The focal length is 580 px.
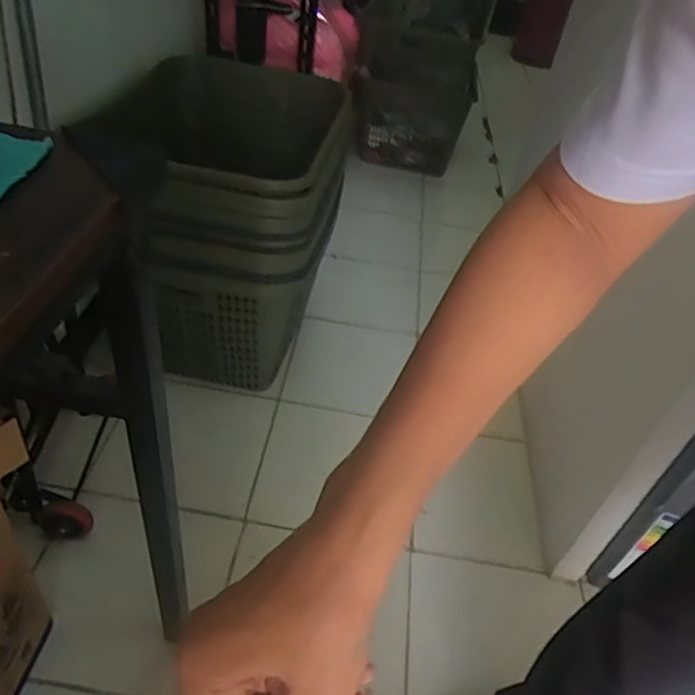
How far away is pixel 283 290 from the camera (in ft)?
3.44

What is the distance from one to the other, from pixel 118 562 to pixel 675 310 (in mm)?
900

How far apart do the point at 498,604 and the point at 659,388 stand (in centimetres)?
51.2

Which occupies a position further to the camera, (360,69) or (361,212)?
(360,69)

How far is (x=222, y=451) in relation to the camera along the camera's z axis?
127.5 cm

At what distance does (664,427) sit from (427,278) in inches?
37.47

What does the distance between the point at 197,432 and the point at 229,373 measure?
14.7 centimetres

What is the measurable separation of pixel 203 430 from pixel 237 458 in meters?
0.10

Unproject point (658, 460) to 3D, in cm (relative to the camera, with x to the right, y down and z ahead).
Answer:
(42.0, 15.2, 78.1)

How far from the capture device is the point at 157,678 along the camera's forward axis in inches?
32.83

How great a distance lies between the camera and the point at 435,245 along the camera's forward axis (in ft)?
7.05

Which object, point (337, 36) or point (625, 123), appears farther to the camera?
point (337, 36)

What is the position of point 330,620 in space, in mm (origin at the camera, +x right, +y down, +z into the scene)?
(-7, 107, 227)

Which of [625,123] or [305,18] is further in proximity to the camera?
[305,18]

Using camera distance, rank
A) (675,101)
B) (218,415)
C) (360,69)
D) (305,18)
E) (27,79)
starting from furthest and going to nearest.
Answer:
(360,69) → (305,18) → (218,415) → (27,79) → (675,101)

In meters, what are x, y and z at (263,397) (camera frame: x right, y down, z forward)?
(-0.183, 0.109, 1.266)

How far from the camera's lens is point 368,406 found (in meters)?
1.28

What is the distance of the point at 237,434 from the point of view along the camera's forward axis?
1278 mm

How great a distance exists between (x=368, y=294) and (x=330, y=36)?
2.601 feet

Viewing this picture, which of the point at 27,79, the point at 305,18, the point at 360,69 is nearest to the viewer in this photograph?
the point at 27,79

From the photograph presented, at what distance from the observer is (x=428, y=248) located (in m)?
2.09

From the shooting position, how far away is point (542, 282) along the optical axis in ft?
0.96

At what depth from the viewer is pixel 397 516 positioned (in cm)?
24.8
